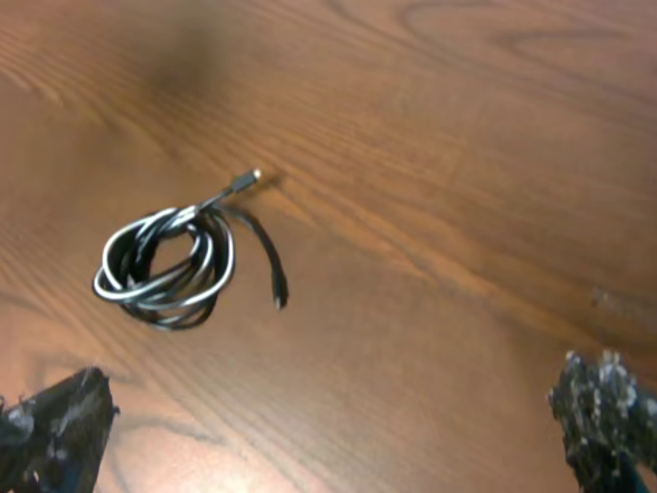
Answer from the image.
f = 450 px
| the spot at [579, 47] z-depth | 15.7 in |
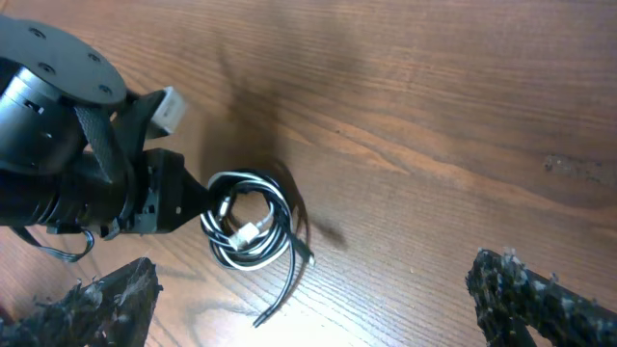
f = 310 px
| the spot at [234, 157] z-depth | 14.6 in |
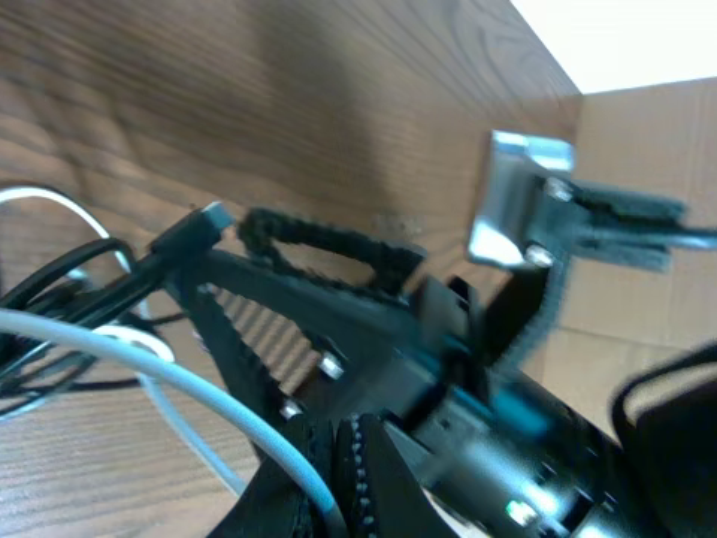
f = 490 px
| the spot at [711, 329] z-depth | 28.7 in |
